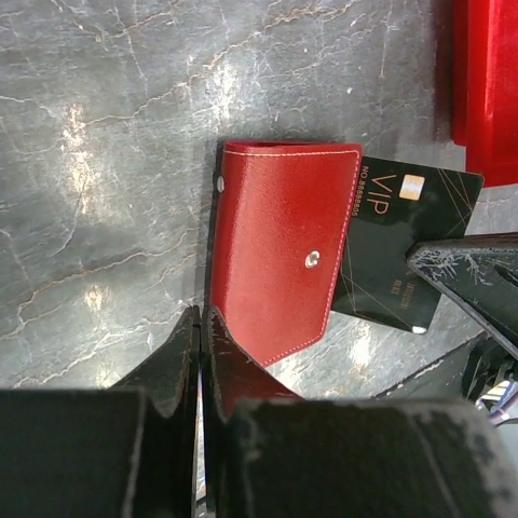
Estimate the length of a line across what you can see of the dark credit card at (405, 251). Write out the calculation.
Actual size: about 8.2 cm
Opposite edges: (390, 325), (423, 167)
Apparent size = sqrt((423 - 390)^2 + (325 - 167)^2) = 161 px
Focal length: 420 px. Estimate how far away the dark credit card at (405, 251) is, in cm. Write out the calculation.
Distance from the camera = focal length * actual size / apparent size = 420 * 8.2 / 161 = 21.4 cm
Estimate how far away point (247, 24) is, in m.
0.154
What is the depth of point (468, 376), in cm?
40.9
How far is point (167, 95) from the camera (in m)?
0.147
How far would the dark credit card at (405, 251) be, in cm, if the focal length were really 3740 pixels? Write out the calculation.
Distance from the camera = focal length * actual size / apparent size = 3740 * 8.2 / 161 = 190.5 cm
